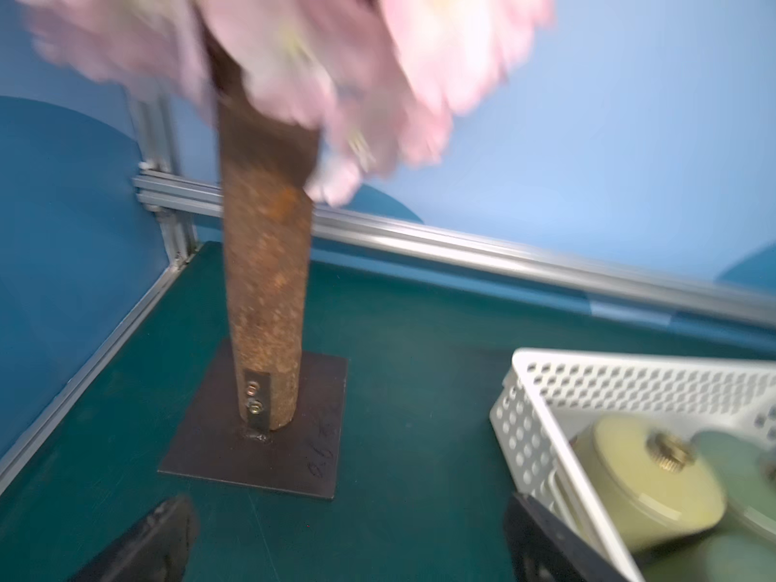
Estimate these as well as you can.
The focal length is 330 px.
Prompt: From the camera's perspective, should a hand pushing the green canister at (726, 558) sideways toward the gripper start on its right or left side?
Response: right

Prompt: The yellow canister at (658, 488) would fall on which page of a book spread, right or left, if the image is printed mirrored?
Response: left

